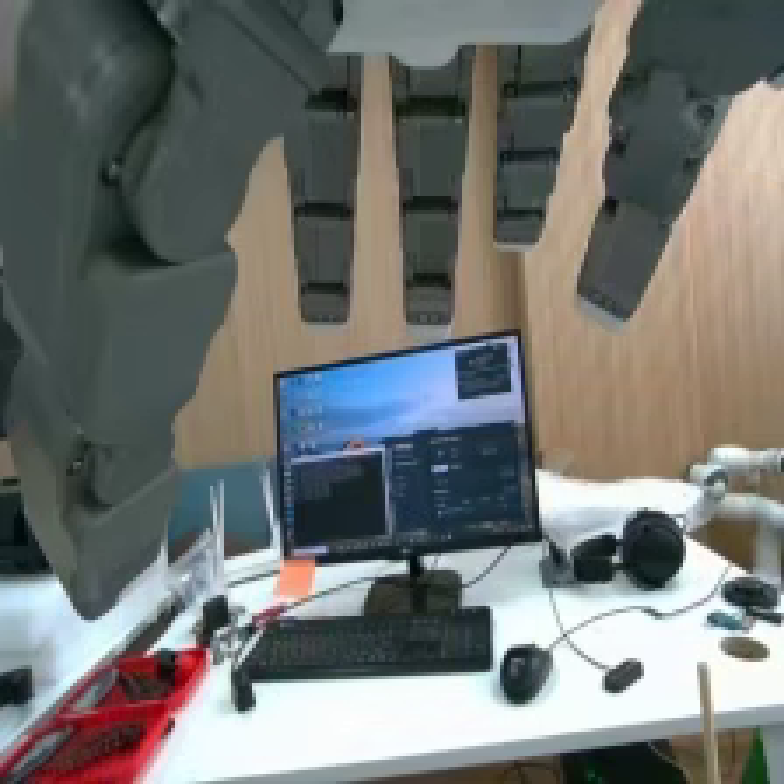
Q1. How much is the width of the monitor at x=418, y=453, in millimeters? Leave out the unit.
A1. 523

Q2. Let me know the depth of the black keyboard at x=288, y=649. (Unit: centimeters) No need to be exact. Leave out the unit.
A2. 86

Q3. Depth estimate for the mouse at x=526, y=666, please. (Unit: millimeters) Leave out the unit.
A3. 682

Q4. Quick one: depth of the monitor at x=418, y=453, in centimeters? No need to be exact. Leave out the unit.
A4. 100

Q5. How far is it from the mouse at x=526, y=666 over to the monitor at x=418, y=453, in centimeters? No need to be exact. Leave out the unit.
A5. 40

